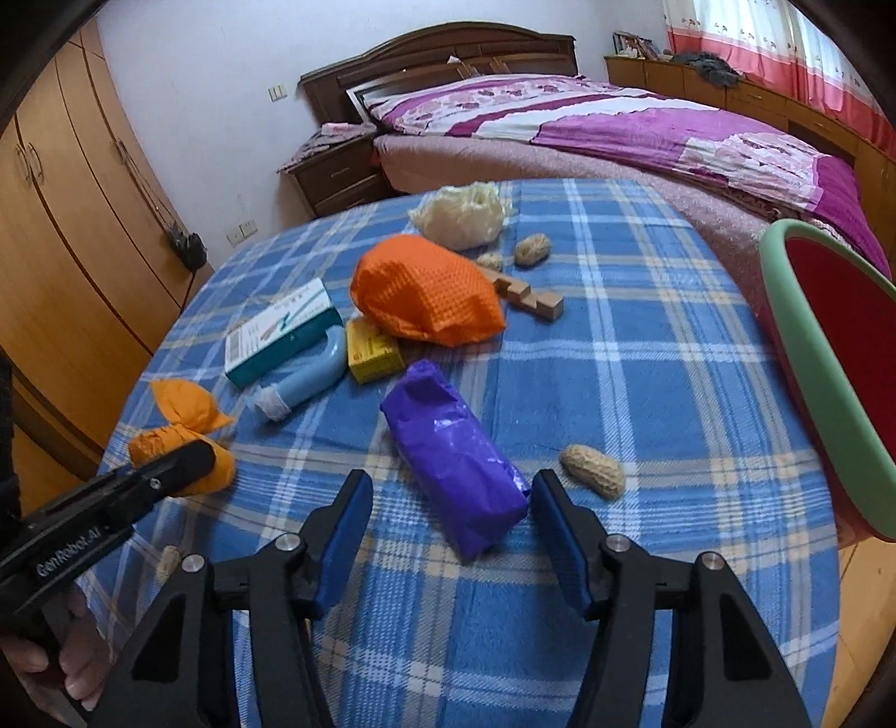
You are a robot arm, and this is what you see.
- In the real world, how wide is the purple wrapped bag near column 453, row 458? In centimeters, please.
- 3.2 centimeters
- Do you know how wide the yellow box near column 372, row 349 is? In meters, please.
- 0.027 meters
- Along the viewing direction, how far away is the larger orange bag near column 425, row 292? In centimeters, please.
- 15.7 centimeters
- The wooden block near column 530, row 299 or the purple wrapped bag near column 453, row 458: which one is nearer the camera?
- the purple wrapped bag
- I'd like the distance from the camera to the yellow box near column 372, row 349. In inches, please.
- 6.9 inches
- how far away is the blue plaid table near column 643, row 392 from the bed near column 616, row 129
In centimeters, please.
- 80.0 centimeters
